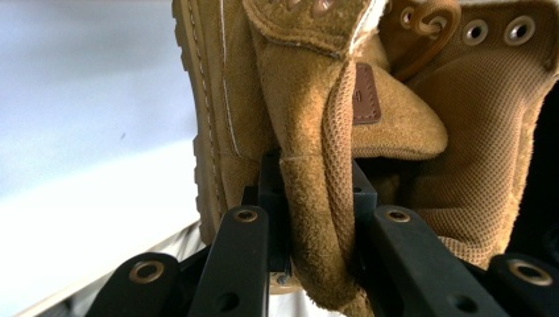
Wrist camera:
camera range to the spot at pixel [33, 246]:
27.5 cm
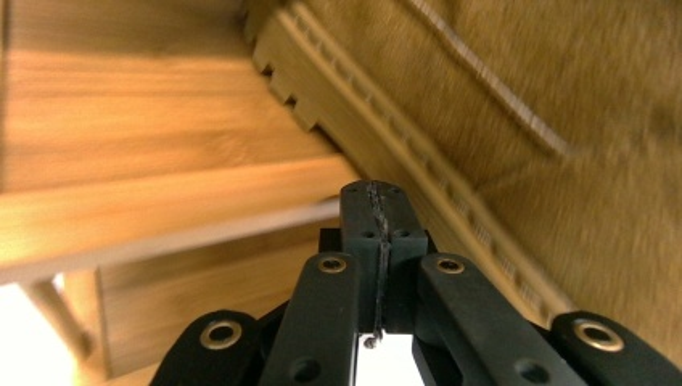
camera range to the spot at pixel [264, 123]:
13.6 cm
